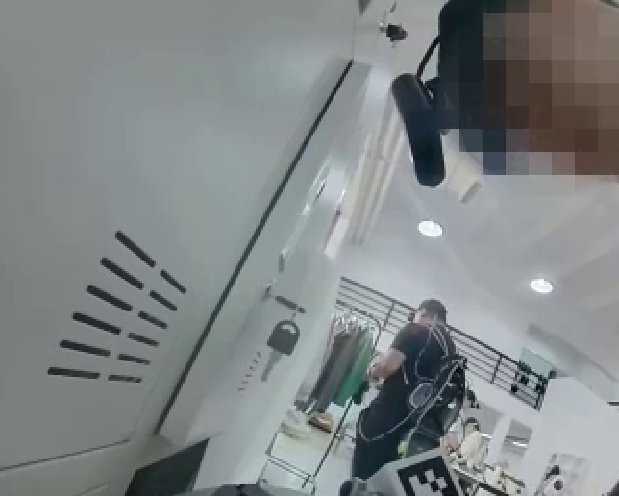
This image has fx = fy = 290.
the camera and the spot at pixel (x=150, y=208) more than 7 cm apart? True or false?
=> True.
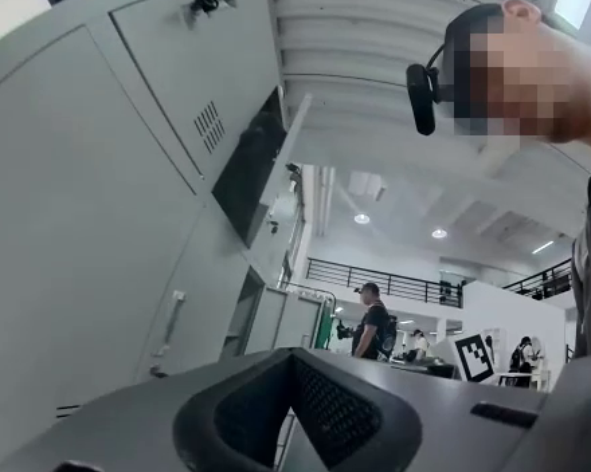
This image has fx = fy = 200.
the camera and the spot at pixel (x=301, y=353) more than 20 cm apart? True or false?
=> False.
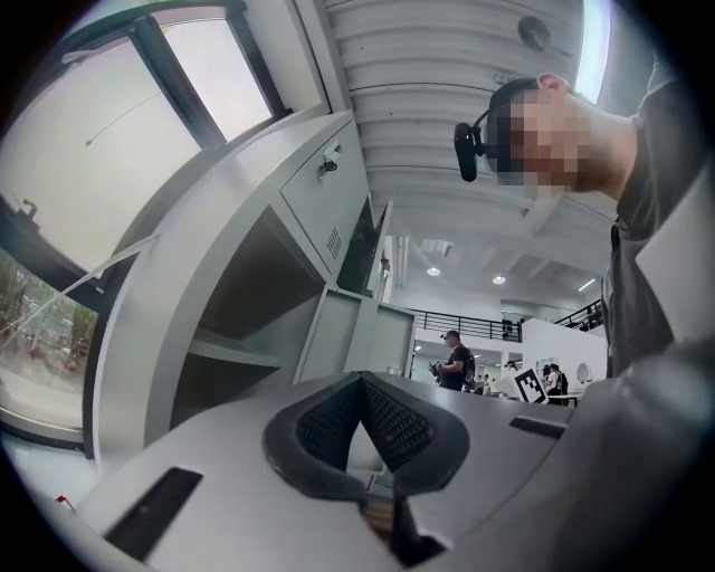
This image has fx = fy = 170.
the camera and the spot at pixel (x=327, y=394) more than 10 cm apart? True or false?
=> False.
